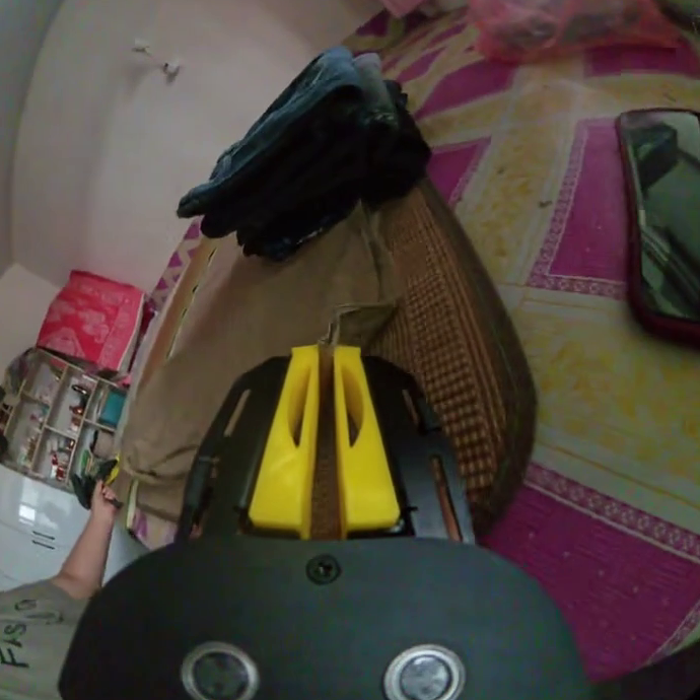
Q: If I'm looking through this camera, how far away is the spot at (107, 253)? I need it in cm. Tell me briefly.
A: The spot at (107, 253) has a depth from the camera of 244.5 centimetres.
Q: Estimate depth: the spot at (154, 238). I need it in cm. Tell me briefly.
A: The spot at (154, 238) lies at roughly 238.8 centimetres from the camera.
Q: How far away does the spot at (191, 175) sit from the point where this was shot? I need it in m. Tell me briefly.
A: From where the picture was taken, the spot at (191, 175) is about 1.894 metres away.
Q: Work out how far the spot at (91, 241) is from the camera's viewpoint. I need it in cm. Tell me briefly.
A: The range from the camera to the spot at (91, 241) is 227.9 centimetres.
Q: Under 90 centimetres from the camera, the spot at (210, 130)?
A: no
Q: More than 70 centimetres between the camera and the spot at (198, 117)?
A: yes
